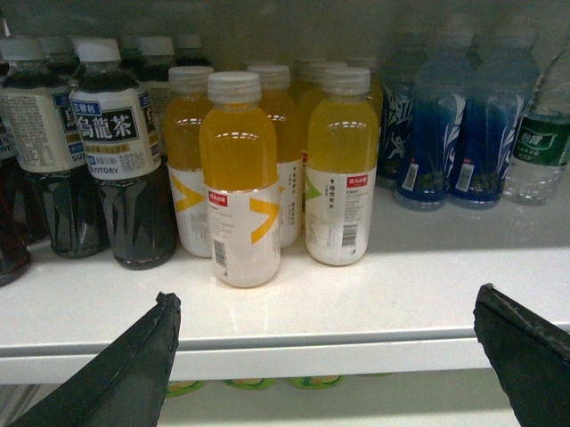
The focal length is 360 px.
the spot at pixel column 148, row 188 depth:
32.4 cm
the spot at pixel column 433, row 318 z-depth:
30.1 cm
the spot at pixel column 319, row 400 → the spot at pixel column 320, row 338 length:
21.6 cm
